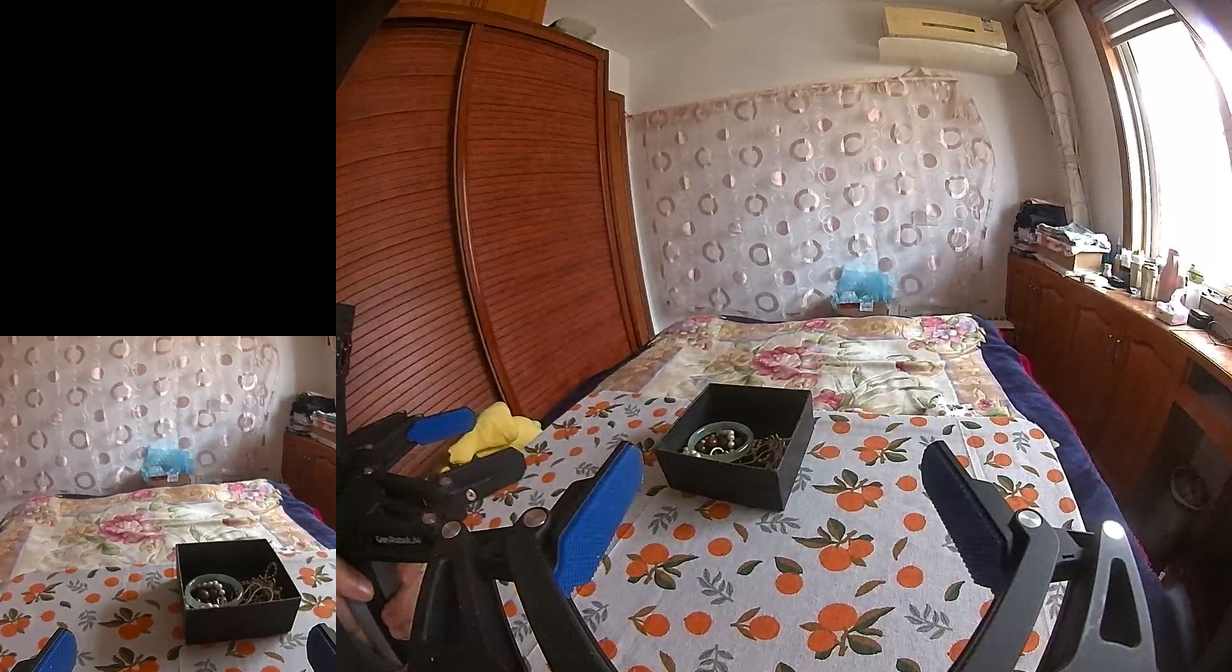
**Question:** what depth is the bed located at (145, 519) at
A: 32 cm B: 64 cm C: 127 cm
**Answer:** C

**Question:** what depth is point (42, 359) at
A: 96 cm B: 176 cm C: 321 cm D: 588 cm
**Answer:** B

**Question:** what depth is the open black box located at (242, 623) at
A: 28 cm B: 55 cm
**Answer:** A

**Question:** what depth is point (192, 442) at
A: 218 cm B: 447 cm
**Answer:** A

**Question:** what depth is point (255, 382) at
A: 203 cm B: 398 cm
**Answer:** A

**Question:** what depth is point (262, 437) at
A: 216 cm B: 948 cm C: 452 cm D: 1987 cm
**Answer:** A

